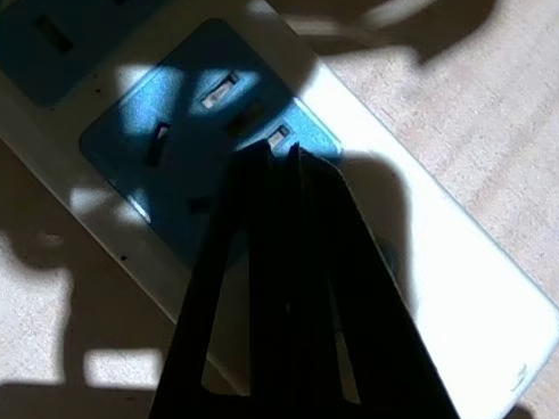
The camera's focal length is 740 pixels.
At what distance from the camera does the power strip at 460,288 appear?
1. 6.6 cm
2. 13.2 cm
2
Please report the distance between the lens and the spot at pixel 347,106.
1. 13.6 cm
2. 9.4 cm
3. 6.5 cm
1
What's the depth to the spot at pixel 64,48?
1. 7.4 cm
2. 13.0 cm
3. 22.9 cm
2
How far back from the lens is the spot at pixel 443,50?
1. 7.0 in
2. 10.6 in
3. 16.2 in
1
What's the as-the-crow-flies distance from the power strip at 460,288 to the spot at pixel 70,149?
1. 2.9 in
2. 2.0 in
1
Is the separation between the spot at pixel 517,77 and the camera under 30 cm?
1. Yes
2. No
1
